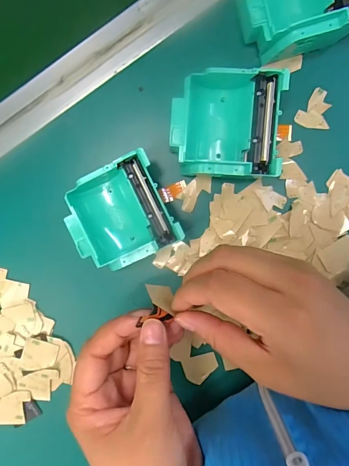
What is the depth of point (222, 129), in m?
0.24
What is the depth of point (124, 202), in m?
0.26
